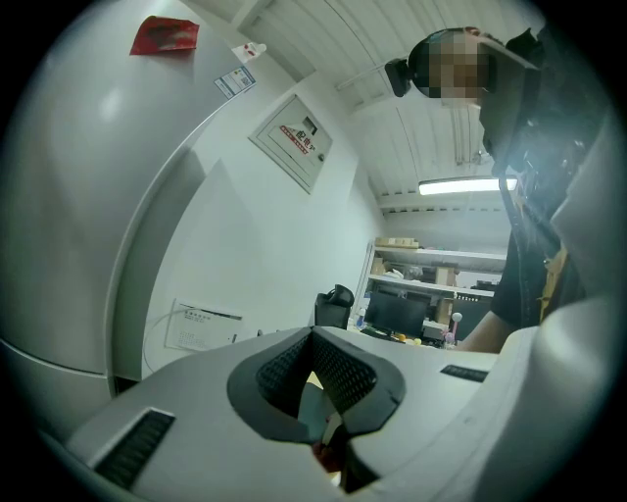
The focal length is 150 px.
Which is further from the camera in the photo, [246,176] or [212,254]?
[246,176]

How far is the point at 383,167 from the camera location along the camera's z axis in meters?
1.850

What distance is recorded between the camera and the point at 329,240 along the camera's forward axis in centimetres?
107.4

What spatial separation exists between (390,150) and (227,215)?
6.705 feet

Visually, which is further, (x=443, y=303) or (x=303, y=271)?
(x=443, y=303)

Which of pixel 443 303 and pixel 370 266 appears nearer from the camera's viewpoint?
pixel 443 303

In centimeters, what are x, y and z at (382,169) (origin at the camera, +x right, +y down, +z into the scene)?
(103.8, -120.5, 189.3)

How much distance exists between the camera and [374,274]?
1950 millimetres

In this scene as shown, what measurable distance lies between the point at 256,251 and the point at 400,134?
1986mm

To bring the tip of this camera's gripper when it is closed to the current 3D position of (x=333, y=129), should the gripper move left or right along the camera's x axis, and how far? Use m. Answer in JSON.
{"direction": "right", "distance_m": 0.173}

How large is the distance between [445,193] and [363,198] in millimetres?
1358

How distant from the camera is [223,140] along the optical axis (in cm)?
50.4

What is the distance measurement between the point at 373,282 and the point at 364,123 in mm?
2178

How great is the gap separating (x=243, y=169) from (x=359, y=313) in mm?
1721

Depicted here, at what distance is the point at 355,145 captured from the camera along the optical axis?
1.290 metres

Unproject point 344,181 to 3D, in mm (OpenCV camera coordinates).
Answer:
(275, -586, 1171)

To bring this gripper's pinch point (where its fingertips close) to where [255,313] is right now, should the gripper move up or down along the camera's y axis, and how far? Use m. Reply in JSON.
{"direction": "down", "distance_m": 0.262}

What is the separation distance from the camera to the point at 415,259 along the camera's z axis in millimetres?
1884

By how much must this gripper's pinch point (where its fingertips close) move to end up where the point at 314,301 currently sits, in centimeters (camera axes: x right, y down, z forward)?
(1.3, 30.2, 89.6)

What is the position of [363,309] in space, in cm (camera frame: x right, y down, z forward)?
(59.7, 67.2, 158.2)

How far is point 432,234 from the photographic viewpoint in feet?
6.969

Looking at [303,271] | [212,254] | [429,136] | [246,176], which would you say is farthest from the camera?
[429,136]

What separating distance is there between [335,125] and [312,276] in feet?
4.191

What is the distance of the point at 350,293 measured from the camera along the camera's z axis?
1.259 metres

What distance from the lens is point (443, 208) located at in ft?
6.731

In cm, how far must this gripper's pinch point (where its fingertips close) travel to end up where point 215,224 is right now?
60.5

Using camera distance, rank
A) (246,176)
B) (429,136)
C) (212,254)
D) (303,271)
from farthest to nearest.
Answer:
1. (429,136)
2. (303,271)
3. (246,176)
4. (212,254)
